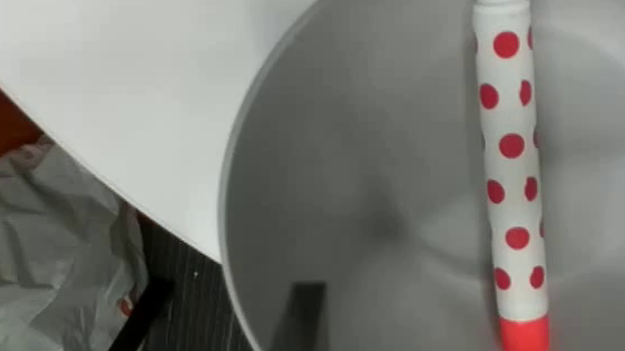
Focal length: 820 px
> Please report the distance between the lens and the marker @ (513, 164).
Looking through the camera, the marker @ (513, 164) is about 9.3 in away.
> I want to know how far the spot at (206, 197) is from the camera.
In camera coordinates, the spot at (206, 197) has a depth of 11.3 in.
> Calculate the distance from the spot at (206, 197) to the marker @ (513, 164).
The distance from the spot at (206, 197) to the marker @ (513, 164) is 4.2 in.
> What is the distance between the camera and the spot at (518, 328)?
From the lens, the spot at (518, 328) is about 10.1 in away.
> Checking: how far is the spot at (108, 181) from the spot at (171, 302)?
The distance from the spot at (108, 181) to the spot at (171, 302) is 36.2 in.
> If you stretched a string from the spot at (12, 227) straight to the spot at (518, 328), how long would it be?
The 3D distance between the spot at (12, 227) and the spot at (518, 328) comes to 30.3 in.
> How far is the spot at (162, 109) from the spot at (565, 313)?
Measured in 3D, the distance from the spot at (162, 109) to the spot at (565, 313) is 6.0 in.
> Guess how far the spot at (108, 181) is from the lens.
From the lens, the spot at (108, 181) is about 11.3 in away.
